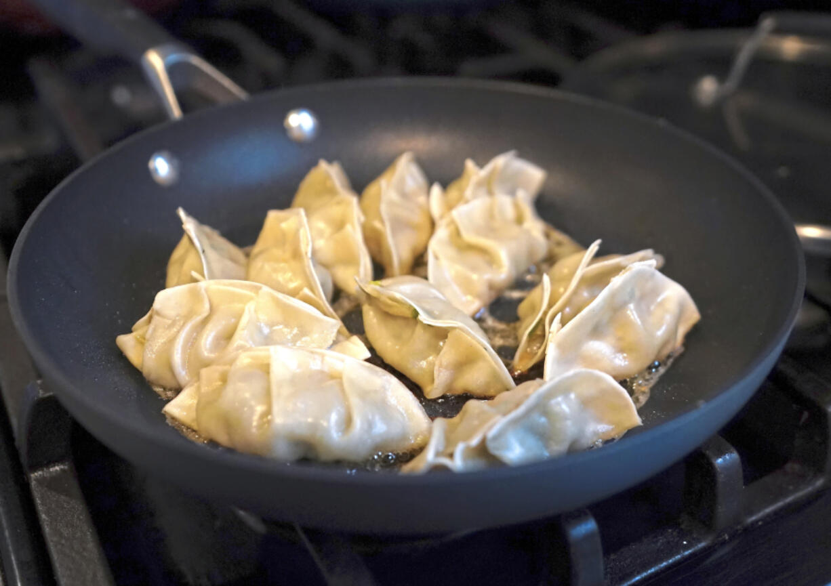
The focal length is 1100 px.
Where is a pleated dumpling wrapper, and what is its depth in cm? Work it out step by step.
Position in the image: (303, 408)
Edge pixels: (169, 402), (428, 417)
Apparent size = √((428 − 169)² + (417 − 402)²) = 259 px
Physical size ≈ 9.0 cm
Distance = focal length × physical size / apparent size = 1100 × 9.0 / 259 = 38.2 cm
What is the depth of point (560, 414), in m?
0.37
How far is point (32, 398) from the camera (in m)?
0.38
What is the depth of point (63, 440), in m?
0.38
